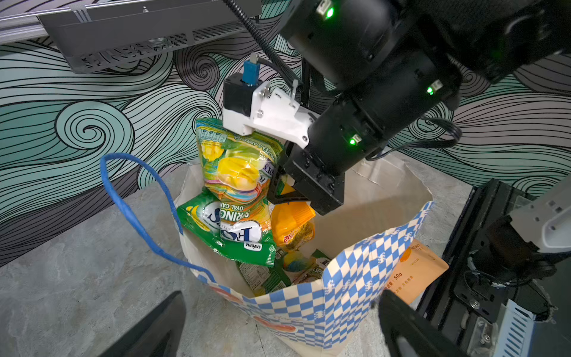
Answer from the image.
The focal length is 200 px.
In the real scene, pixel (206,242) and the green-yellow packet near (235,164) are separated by 10.0 centimetres, point to point.
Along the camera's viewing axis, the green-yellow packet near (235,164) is 20.4 centimetres out.
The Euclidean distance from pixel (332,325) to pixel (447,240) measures 44.5 centimetres.
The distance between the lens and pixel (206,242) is 23.9 centimetres.
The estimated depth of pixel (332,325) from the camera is 20.3 centimetres.
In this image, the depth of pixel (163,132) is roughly 61.0 centimetres.
